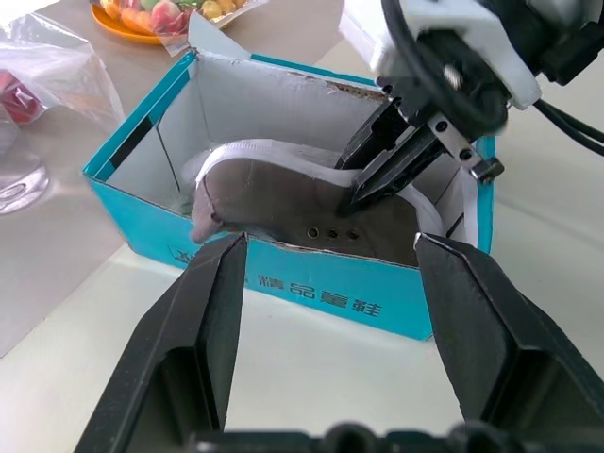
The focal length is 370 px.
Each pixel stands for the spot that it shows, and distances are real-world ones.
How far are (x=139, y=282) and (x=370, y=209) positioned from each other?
0.518 feet

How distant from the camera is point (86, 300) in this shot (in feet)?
0.782

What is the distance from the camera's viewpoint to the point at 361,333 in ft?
0.735

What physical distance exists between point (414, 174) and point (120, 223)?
16.9cm

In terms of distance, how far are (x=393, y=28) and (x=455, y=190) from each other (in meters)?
0.137

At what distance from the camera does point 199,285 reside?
0.231ft

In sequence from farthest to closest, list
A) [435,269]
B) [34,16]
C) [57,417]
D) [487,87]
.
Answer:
[34,16]
[57,417]
[487,87]
[435,269]

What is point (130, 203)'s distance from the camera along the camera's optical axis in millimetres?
194

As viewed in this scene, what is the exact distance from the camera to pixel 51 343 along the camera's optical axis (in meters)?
0.223

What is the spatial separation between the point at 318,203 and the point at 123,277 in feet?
0.472

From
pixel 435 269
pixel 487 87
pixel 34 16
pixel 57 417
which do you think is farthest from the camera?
pixel 34 16

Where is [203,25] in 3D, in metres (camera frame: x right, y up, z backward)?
(-0.063, 0.131, -0.237)

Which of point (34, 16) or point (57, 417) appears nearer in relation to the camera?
point (57, 417)

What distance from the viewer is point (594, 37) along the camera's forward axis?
0.145 metres

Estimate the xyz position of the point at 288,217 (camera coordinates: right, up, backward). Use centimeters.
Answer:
(-0.7, 0.6, -20.4)

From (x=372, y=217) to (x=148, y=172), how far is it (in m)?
0.141

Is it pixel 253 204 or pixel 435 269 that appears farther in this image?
pixel 253 204

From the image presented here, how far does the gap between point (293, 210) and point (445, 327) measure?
0.131m

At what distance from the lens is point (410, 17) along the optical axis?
126mm

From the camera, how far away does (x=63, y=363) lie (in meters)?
0.215

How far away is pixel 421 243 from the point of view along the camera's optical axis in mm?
102

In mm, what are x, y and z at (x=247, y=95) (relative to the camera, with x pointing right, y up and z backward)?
(-38, 93, -259)

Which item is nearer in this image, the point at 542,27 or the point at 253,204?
the point at 542,27
